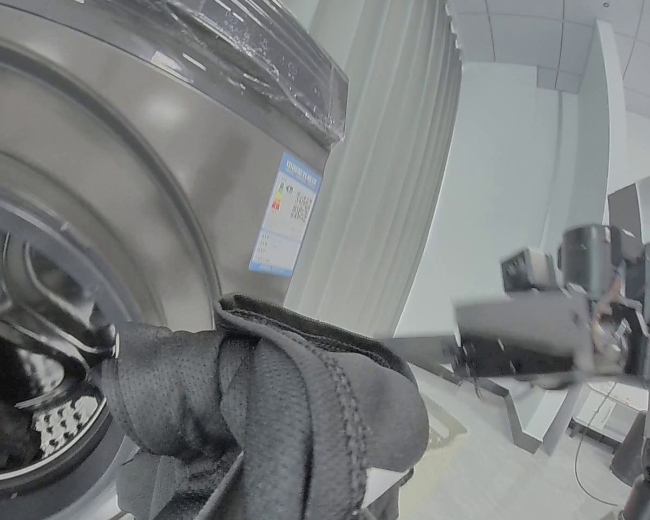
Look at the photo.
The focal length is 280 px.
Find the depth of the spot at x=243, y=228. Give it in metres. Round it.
Its depth is about 0.23 m.

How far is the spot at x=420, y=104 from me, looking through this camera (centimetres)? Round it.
It's roughly 156 cm from the lens.

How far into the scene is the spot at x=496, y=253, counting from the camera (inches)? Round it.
The spot at x=496, y=253 sits about 84 in away.

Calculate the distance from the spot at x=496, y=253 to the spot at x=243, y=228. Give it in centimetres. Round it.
About 240 cm, straight-line.

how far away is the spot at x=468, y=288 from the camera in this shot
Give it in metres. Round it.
The camera is 2.20 m from the spot at x=468, y=288.

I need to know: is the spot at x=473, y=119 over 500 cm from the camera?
no

